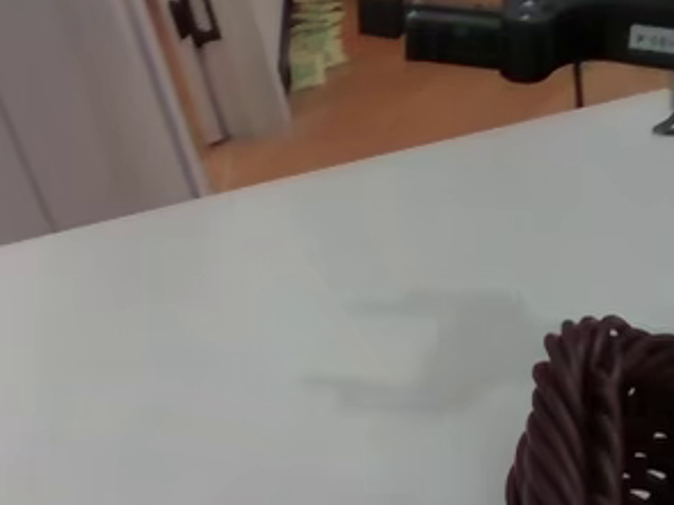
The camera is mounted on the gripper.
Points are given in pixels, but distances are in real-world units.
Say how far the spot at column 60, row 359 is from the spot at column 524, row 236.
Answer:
30.7 cm.
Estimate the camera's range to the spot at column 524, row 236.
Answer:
87.6 cm.
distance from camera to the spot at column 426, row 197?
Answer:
94.8 cm.
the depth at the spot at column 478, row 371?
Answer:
77.5 cm.
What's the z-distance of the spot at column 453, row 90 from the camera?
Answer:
273.1 cm.
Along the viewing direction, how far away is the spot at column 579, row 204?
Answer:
89.1 cm.
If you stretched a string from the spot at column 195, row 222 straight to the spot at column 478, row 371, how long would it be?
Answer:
30.7 cm.
